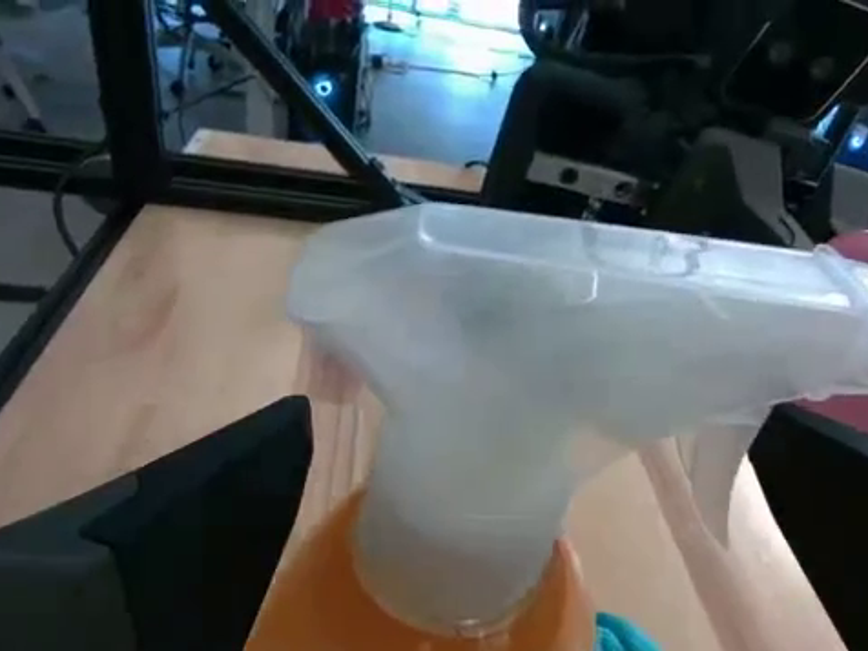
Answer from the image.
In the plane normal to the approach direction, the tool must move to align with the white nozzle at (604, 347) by 0.2 cm right and 3.0 cm up.
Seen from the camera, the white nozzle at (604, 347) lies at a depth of 6.9 cm.
